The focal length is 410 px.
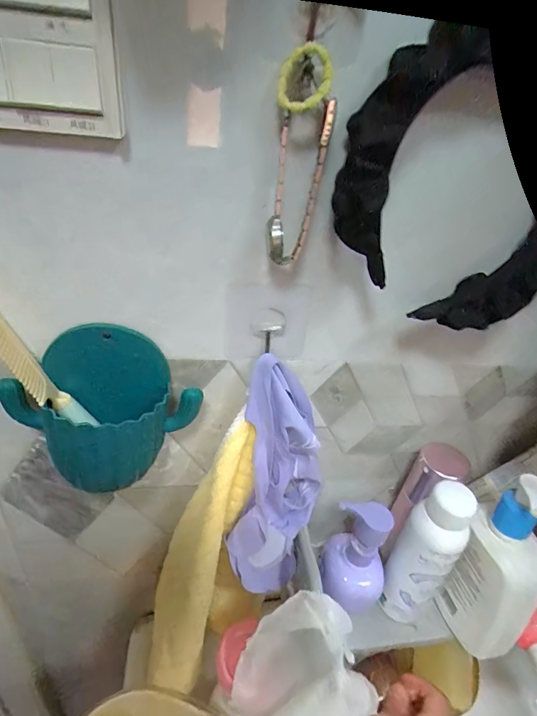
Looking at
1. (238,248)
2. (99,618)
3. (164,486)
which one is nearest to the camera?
(238,248)

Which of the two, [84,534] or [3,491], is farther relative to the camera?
[84,534]

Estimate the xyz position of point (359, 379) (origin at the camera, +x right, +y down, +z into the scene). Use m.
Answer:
(0.080, 0.019, 0.361)

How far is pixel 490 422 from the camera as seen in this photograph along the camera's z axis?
417 millimetres

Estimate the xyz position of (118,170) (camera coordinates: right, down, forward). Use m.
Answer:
(-0.085, -0.107, 0.234)

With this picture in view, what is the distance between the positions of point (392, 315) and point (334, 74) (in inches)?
6.78

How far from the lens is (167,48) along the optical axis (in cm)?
16.0

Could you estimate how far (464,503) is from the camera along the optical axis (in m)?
0.34

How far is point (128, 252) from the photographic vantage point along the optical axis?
0.27 m

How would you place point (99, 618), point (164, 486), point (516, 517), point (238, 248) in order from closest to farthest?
point (238, 248)
point (516, 517)
point (164, 486)
point (99, 618)

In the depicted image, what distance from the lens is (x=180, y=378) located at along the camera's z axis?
331mm

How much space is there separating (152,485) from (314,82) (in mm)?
349

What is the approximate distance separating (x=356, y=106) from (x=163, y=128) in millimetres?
111

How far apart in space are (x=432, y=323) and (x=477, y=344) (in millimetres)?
56

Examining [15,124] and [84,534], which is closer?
[15,124]

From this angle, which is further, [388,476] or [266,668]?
[388,476]

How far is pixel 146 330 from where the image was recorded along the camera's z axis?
0.997 ft

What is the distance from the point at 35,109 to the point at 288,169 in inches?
5.52

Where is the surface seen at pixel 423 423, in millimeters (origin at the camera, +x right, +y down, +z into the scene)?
(153, 65, 403)

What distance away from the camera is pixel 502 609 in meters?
0.35

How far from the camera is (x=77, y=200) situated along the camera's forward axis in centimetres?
24.3

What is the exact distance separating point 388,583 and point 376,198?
359 millimetres

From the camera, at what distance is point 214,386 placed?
1.110 feet
